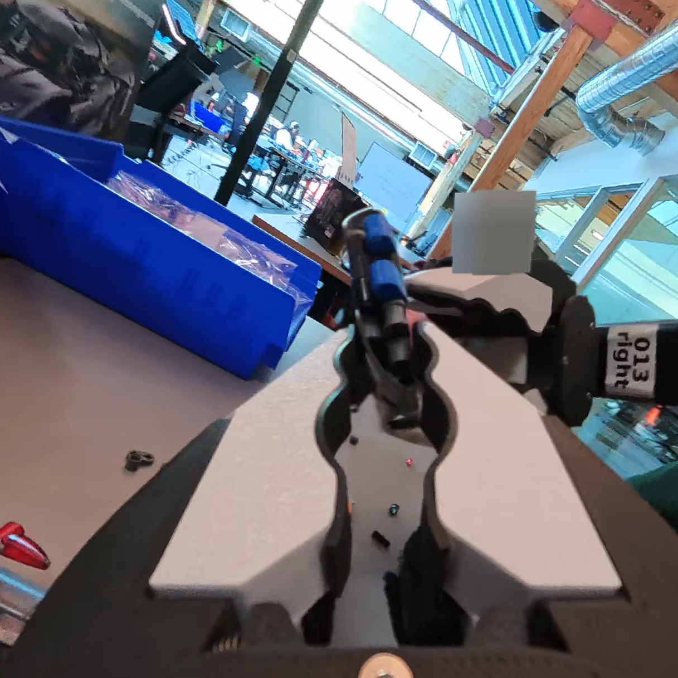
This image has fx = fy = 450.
The distance between the lens and the spot at pixel (140,173) is 60 centimeters.
The distance from the spot at pixel (117,455) to the spot at pixel (10,478) is 6 centimeters.
The camera depth at the spot at pixel (142,101) is 224 centimeters.
